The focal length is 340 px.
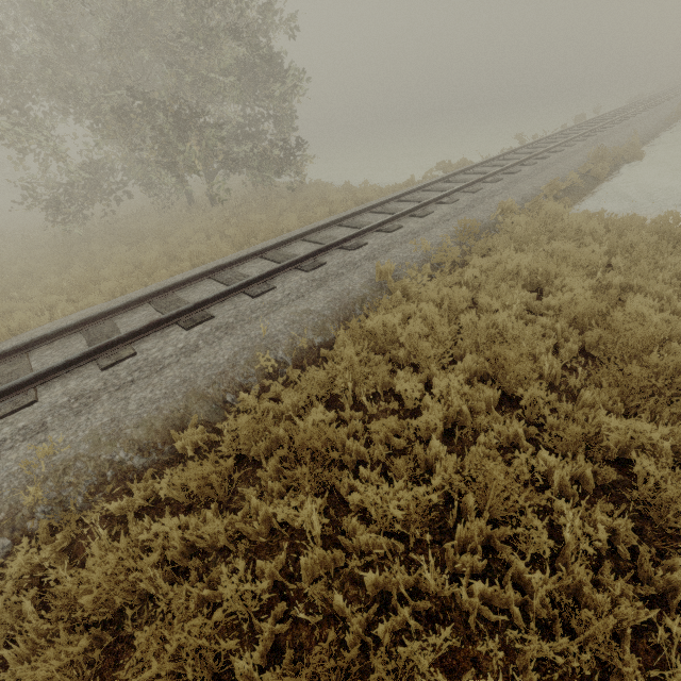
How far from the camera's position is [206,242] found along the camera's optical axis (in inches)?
473

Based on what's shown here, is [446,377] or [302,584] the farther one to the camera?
[446,377]

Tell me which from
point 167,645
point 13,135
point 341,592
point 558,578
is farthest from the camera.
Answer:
point 13,135

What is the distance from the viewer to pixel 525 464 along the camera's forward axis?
3.50 m

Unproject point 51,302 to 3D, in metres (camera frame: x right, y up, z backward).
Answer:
(-7.73, 1.01, -9.11)

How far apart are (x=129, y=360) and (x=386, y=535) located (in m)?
4.68

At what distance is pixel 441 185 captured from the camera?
12.7 metres

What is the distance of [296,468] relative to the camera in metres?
3.80

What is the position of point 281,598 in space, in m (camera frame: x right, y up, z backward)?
(-0.52, -2.29, -3.02)

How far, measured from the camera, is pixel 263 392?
5.16 metres

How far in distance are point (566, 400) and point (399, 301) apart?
3220 mm

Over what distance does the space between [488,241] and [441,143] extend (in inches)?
1290

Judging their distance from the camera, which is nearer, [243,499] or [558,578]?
[558,578]

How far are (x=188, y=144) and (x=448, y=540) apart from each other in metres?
13.1

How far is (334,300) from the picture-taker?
6.52m

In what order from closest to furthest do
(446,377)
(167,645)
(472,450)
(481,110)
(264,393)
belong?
(167,645), (472,450), (446,377), (264,393), (481,110)

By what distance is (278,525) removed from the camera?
3281 mm

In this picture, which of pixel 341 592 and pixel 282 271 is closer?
pixel 341 592

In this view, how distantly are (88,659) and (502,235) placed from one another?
9943 mm

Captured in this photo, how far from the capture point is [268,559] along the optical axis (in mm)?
3312

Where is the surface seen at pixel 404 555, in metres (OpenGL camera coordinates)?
(0.60, -2.00, -3.16)
